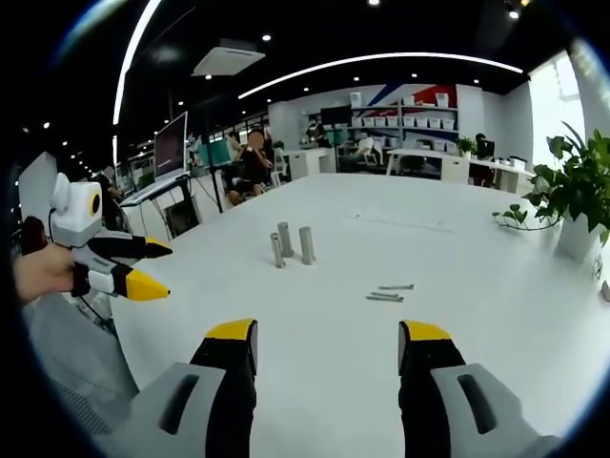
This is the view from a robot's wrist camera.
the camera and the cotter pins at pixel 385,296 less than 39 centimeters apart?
Yep.

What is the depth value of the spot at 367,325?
Roughly 22.4 centimeters.

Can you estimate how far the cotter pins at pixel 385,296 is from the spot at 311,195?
Roughly 56.7 centimeters.

